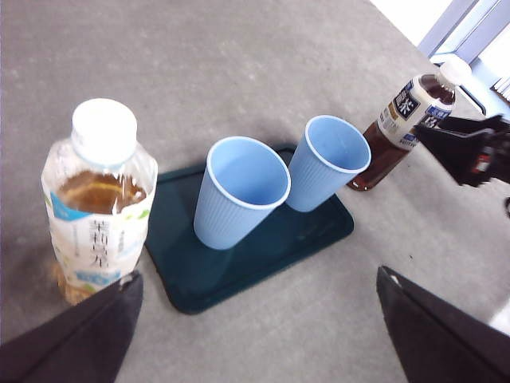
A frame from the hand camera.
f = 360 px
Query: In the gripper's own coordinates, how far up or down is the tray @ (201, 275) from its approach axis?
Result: down: 14.3 cm
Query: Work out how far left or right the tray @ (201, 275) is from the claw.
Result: left: 6.3 cm
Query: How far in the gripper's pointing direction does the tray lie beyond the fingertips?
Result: 21.8 cm
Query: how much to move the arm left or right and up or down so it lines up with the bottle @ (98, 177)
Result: left: 8.9 cm, then up: 1.0 cm
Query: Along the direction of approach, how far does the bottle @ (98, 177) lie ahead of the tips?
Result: 8.1 cm
